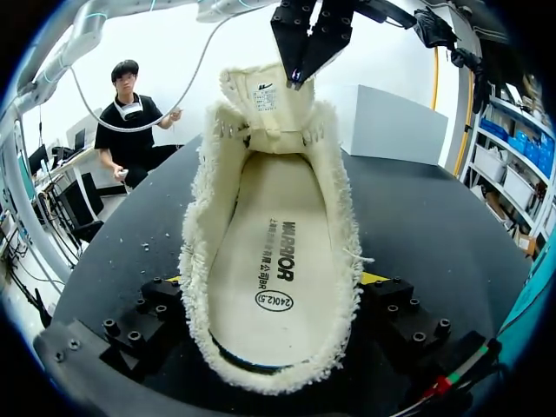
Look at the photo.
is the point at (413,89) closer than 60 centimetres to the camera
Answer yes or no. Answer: No
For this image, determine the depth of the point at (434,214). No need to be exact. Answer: 18 centimetres
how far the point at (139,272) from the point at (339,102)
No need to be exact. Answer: 44 centimetres
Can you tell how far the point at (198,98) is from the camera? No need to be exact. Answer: 123 centimetres
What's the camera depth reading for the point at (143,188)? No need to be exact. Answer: 22 centimetres
